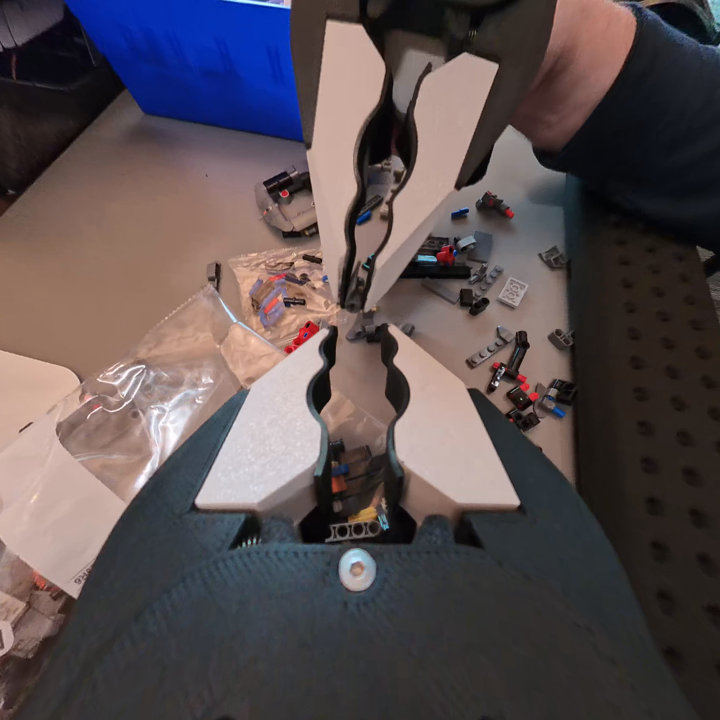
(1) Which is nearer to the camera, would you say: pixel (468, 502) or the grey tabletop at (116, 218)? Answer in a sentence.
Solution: Looking at pixel (468, 502) and the grey tabletop at (116, 218), the camera sits closer to pixel (468, 502).
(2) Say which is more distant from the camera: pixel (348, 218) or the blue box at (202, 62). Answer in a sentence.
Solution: Between the blue box at (202, 62) and pixel (348, 218), the one that lies farther from the camera is the blue box at (202, 62).
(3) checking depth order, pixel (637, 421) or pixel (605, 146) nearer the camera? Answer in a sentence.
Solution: In the depth comparison of pixel (637, 421) and pixel (605, 146), the closer one is pixel (637, 421).
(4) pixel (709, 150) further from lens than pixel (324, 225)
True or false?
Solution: true
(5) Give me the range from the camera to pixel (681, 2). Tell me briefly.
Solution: Pixel (681, 2) has a depth from the camera of 22.8 centimetres.
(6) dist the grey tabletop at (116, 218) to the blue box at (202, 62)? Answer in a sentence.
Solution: distance from the grey tabletop at (116, 218) to the blue box at (202, 62) is roughly 16.0 centimetres
